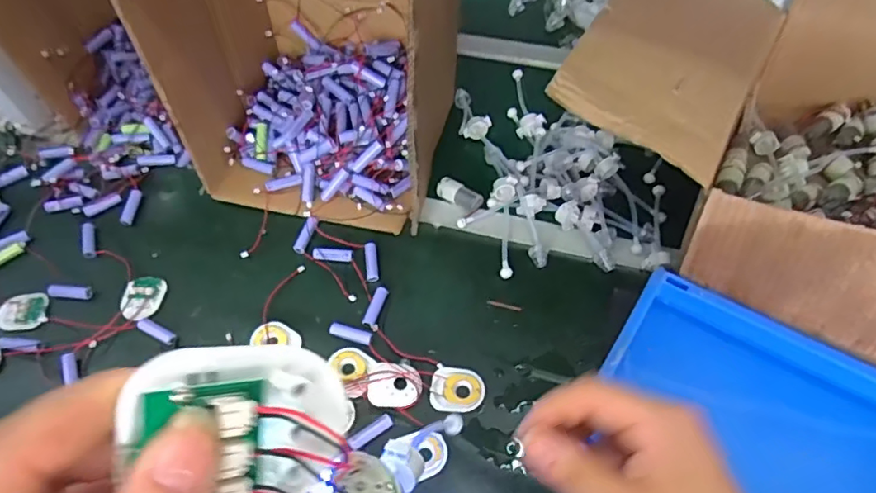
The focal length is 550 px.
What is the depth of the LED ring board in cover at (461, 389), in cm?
60.8
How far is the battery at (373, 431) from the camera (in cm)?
58.3
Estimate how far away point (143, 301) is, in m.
0.684
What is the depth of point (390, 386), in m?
0.598
